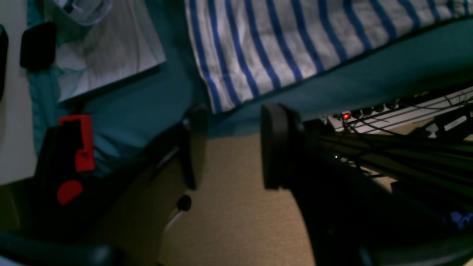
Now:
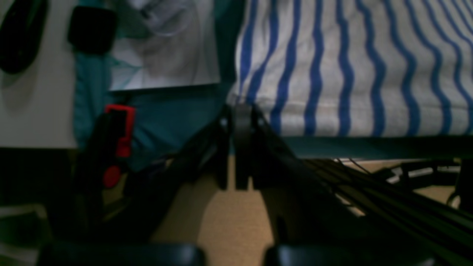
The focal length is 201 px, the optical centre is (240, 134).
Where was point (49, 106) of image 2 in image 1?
[15, 136]
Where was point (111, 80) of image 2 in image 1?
[60, 91]
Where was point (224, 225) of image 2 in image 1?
[258, 229]
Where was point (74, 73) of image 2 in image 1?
[29, 95]
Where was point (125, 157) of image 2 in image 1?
[92, 171]
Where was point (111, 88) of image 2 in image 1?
[59, 99]
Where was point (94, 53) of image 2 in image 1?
[40, 69]
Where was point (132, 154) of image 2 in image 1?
[99, 166]
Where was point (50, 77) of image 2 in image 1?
[10, 106]
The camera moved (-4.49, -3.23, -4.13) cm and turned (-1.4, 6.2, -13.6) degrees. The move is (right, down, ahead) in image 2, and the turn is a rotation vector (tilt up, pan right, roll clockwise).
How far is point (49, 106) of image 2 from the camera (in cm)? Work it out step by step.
In image 1: (15, 136)
Lens distortion: too large to triangulate
Estimated depth ≈ 23.5 cm
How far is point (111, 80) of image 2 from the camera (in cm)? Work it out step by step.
In image 1: (60, 91)
Lens distortion: small
Without the rotation = (60, 91) rotated by (1.4, -6.2, 13.6) degrees = (33, 32)
Disparity in x = 33 - 111 = -78 px
Pixels from centre = 33 - 240 = -207 px
Depth = (focal length * move right - pixels from centre * move ahead) / disparity = (201 * (-4.49) - (-207) * (-4.13)) / (-78) = (-902.49 - 854.91) / (-78) = -1757.4 / (-78) = 22.5 cm
